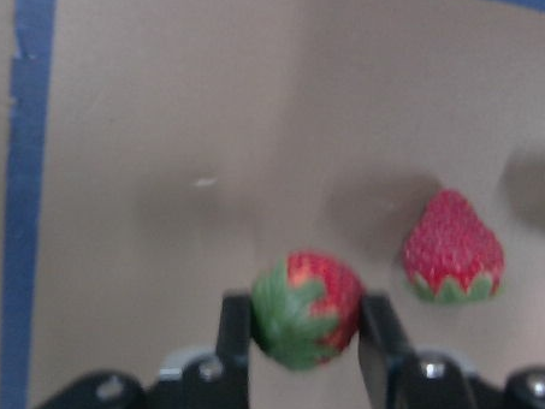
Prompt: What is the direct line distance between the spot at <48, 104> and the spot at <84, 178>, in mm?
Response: Estimated: 23 mm.

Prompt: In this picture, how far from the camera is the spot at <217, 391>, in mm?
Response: 107 mm.

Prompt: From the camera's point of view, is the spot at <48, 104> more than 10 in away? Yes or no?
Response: no

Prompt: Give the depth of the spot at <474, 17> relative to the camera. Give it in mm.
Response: Close to 163 mm.

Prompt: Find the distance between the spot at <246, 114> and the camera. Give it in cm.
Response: Depth: 16.3 cm.

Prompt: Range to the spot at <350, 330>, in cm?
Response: About 14.7 cm from the camera.

